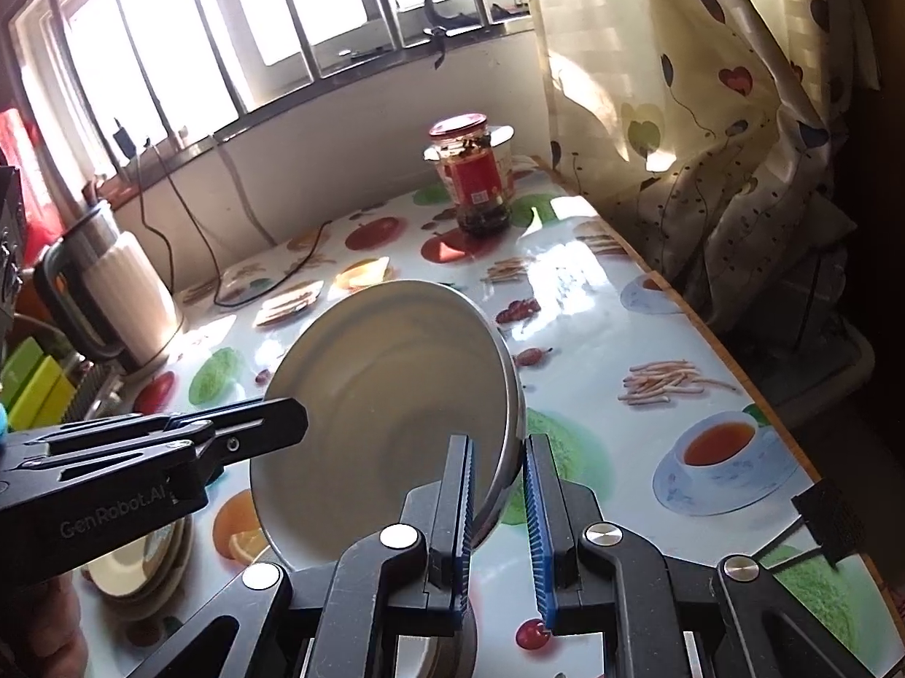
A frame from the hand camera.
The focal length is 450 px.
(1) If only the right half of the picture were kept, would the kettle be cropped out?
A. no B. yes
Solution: B.
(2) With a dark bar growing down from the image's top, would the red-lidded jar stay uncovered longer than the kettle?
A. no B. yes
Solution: A.
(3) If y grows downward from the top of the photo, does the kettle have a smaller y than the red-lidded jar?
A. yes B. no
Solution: B.
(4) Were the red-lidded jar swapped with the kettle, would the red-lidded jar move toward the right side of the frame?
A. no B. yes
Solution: A.
